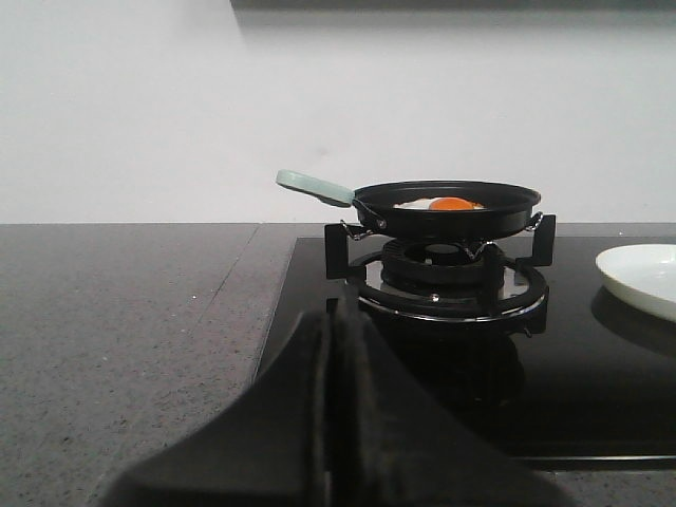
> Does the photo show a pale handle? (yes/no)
Yes
